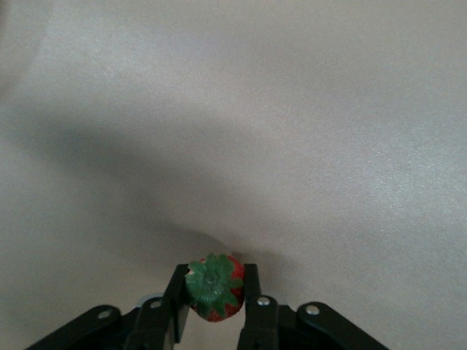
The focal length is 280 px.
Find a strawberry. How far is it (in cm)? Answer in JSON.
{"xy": [214, 277], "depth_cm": 13.8}
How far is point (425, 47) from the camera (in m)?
0.150
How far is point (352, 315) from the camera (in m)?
0.163
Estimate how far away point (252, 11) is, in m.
0.161
